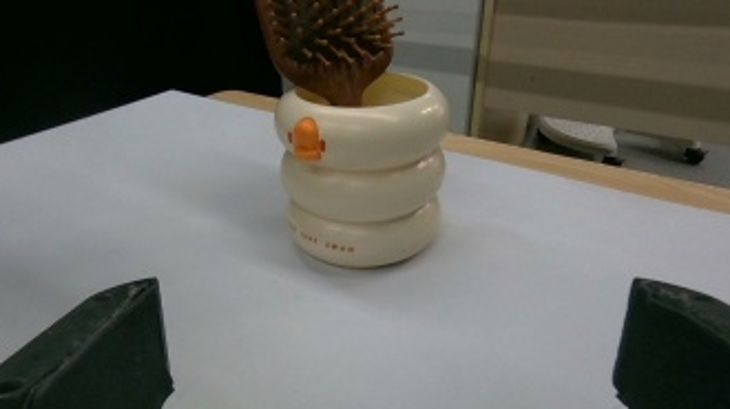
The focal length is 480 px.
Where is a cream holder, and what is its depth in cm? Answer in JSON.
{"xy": [361, 160], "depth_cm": 25.4}
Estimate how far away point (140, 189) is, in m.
0.406
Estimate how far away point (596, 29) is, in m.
1.201
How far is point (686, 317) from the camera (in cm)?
7.6
